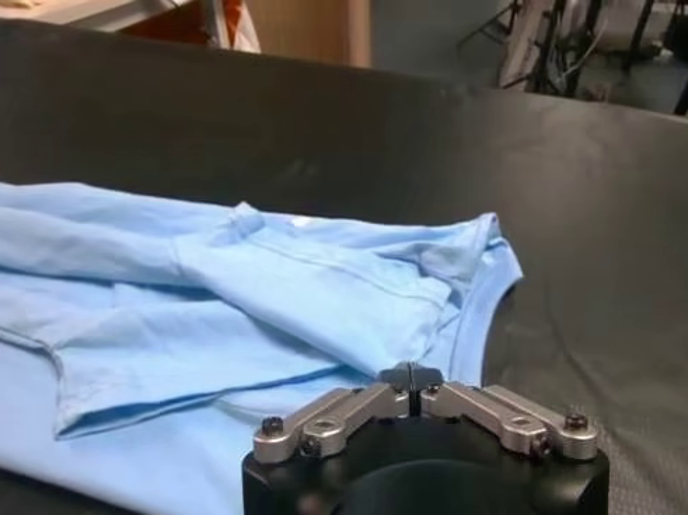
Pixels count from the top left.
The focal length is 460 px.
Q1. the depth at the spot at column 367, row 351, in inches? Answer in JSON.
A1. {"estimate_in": 10.2}

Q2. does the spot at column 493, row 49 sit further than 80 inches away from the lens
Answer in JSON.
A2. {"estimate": true}

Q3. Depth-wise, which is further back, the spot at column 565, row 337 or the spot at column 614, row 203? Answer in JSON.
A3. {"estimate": "spot at column 614, row 203"}

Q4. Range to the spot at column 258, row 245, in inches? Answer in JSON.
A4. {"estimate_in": 12.4}

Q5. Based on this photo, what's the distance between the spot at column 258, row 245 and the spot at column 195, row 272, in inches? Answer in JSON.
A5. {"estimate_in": 1.8}

